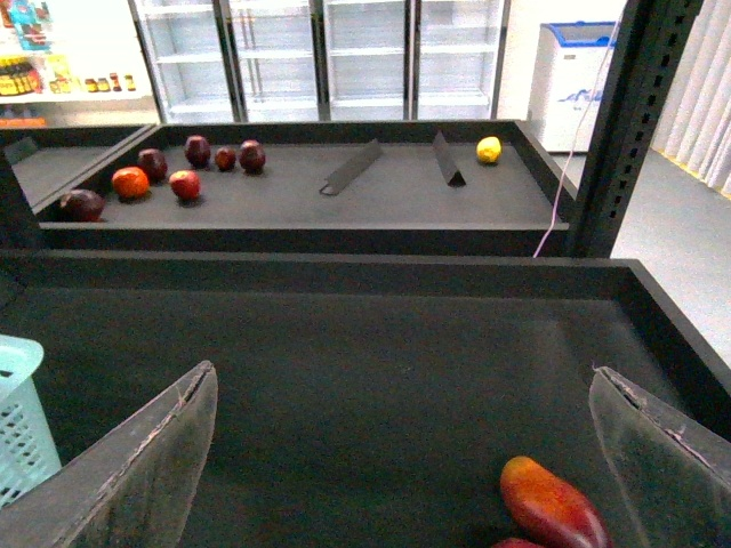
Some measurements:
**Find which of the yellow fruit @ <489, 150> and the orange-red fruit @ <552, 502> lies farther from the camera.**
the yellow fruit

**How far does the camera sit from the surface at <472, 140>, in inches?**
approximately 58.2 in

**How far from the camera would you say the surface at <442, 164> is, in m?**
approximately 1.292 m

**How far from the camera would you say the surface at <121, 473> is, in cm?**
approximately 6.6 cm

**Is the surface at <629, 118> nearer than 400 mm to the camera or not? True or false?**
false

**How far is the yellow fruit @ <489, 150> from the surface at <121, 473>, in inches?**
approximately 53.4 in

